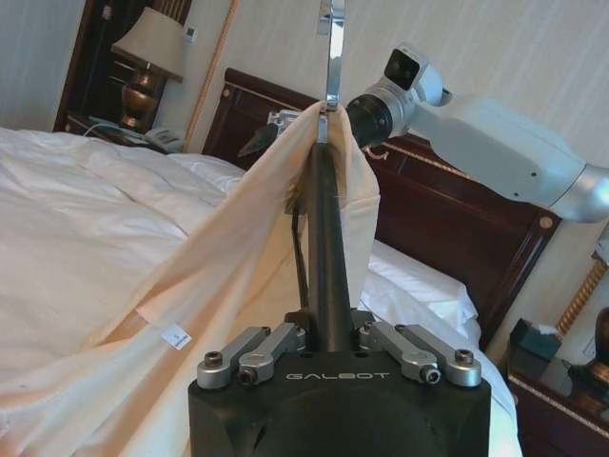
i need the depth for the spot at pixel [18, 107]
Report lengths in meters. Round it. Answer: 3.0 meters
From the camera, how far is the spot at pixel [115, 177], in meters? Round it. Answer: 1.2 meters
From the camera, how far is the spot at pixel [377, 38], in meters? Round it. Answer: 1.9 meters
